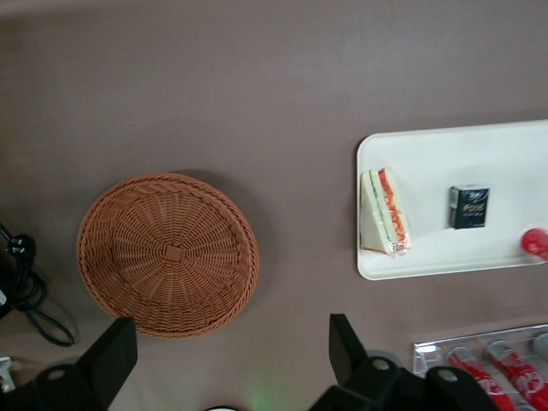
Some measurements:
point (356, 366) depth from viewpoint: 11.2 cm
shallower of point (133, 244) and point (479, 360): Point (133, 244)
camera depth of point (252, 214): 57.4 cm
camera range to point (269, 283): 61.5 cm
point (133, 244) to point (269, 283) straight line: 25.0 cm
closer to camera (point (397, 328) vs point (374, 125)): Point (374, 125)
